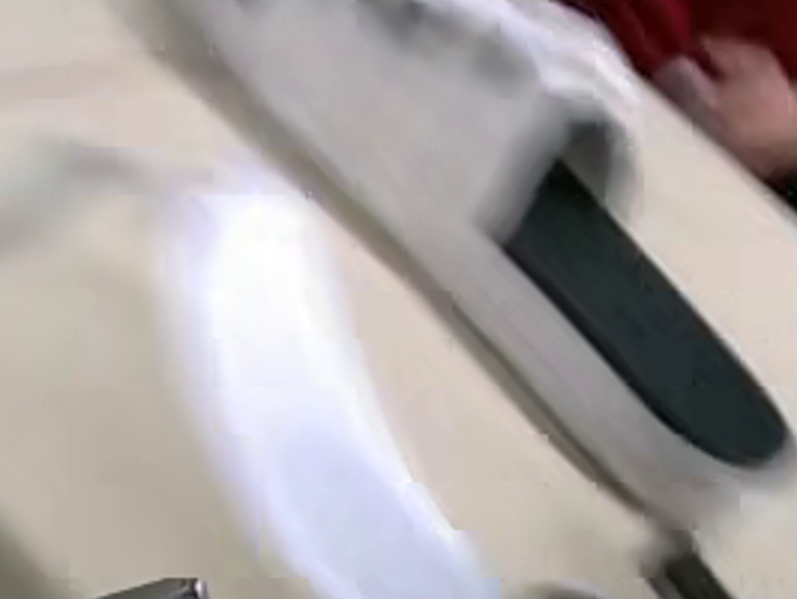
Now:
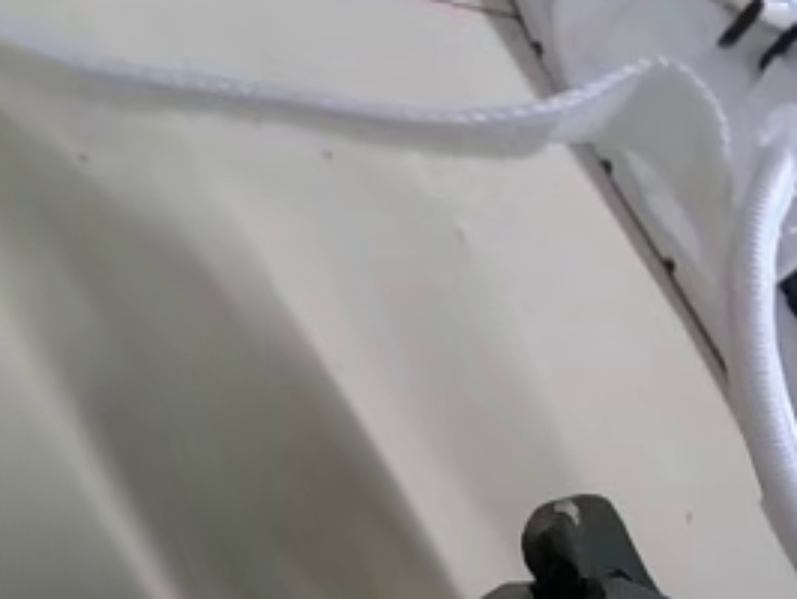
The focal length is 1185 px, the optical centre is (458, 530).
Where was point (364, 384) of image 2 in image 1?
out of view
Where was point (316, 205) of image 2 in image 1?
out of view
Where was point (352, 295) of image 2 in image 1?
out of view
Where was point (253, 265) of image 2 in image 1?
out of view
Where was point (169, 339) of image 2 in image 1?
out of view
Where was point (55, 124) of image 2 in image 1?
out of view
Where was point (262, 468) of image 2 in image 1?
out of view
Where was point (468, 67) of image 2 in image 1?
[132, 118]
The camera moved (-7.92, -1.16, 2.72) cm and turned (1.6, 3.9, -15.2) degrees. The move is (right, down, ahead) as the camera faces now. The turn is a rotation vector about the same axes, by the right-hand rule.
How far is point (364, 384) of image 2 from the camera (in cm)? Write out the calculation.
Same point in image 1: out of view, so can't triangulate
Depth by eye ≈ 17.6 cm
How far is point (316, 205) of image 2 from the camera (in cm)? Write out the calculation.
Same point in image 1: out of view, so can't triangulate
Depth by eye ≈ 19.0 cm
